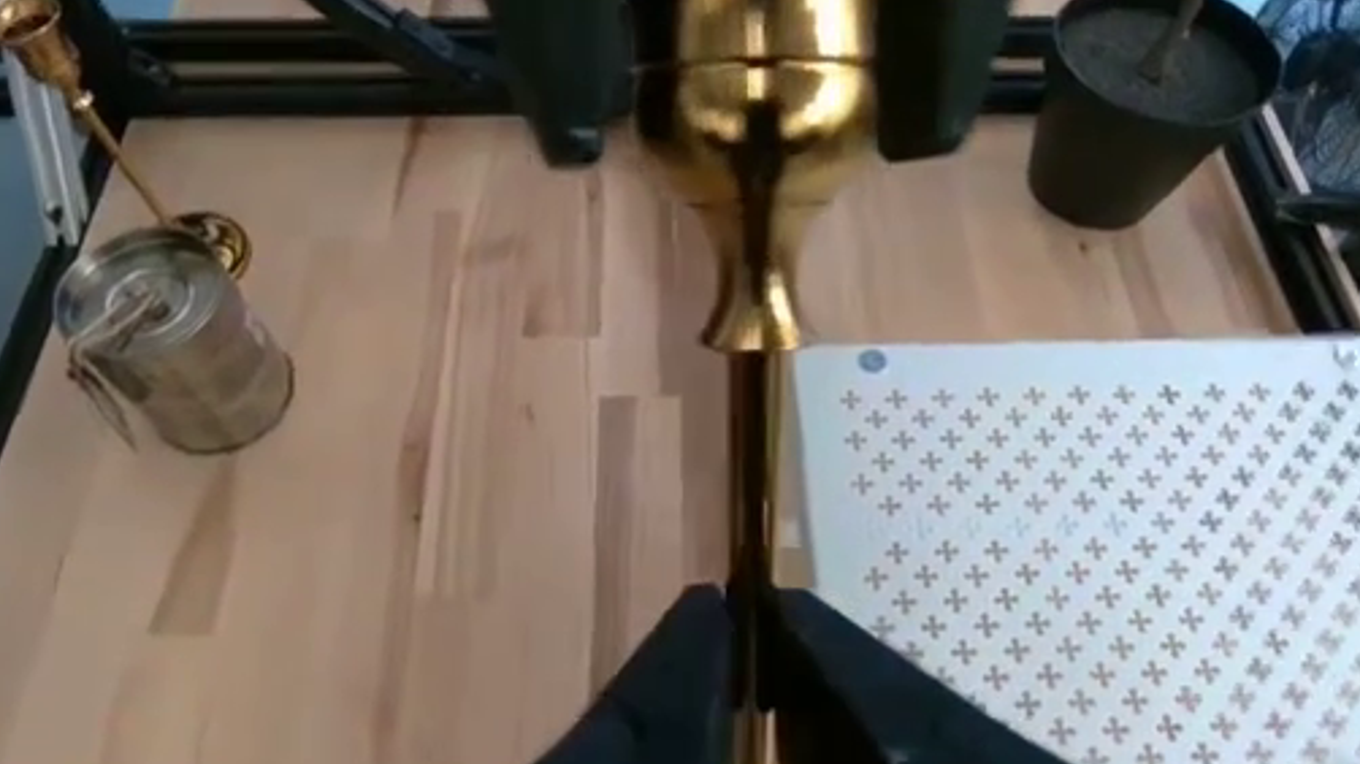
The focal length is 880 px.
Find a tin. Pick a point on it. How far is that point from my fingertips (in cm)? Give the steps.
Where the fingertips would meet: pixel (763, 620), depth ≈ 10.9 cm
Tin: pixel (177, 356), depth ≈ 40.0 cm
Ahead = object depth - fingertip depth = 40.0 - 10.9 = 29.1 cm
Right of the fingertips ≈ -24.0 cm
Down from the fingertips ≈ -7.1 cm
Distance = √(ahead² + right² + down²) = √(29.1² + (-24.0)² + (-7.1)²) = 38.4 cm
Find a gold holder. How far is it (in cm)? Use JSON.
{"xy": [20, 23], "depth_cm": 38.9}
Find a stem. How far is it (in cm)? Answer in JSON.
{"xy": [1177, 33], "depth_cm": 46.4}
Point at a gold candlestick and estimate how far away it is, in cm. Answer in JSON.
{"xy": [759, 101], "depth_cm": 8.1}
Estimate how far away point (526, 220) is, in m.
0.544
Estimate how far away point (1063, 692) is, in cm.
25.7
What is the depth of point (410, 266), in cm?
52.6
